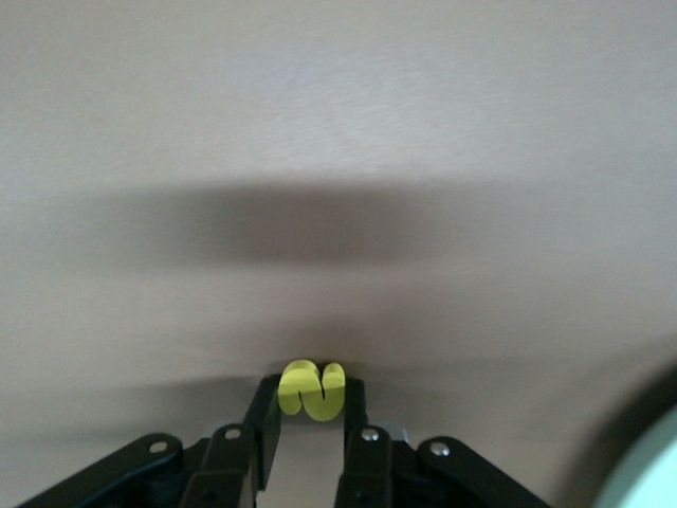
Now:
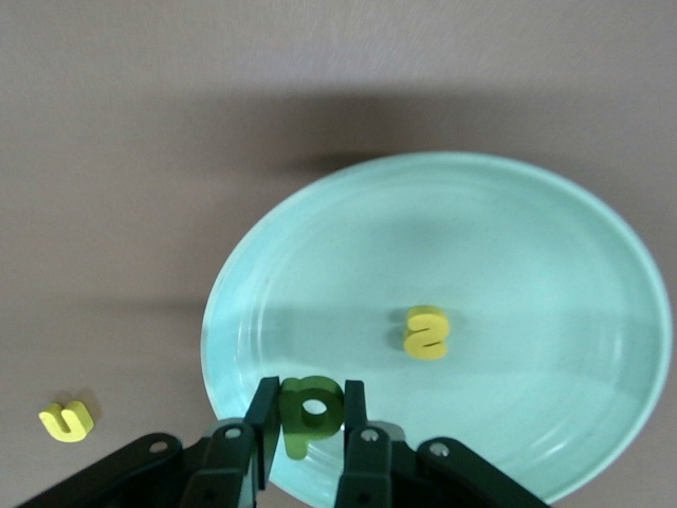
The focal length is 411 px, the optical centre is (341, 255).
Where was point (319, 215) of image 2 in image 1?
out of view
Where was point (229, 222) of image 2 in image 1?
[582, 410]
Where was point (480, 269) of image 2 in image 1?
out of view
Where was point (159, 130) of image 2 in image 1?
[518, 316]
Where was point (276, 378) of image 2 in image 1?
on the gripper
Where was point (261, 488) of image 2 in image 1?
on the gripper
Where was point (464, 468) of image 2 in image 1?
on the gripper
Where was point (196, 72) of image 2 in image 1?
[571, 254]
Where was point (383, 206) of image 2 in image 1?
out of view
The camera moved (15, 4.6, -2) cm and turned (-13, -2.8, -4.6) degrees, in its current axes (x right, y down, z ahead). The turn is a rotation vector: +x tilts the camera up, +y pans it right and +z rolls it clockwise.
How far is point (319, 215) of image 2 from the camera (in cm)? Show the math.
In image 1: out of view, so can't triangulate
Depth ≈ 16.8 cm
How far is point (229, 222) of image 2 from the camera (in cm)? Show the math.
In image 1: (582, 410)
Lens distortion: small
Corrected for the turn = (582, 410) rotated by (13, 2.8, 4.6) degrees = (584, 332)
Shift in x = 584 − 229 = 355 px
Pixels from centre = 584 − 341 = 243 px
Depth = (focal length × move right − pixels from centre × move ahead) / shift = (411 × 15 − 243 × (-2)) / 355 = (6165 − (-486)) / 355 = 6651 / 355 = 18.7 cm
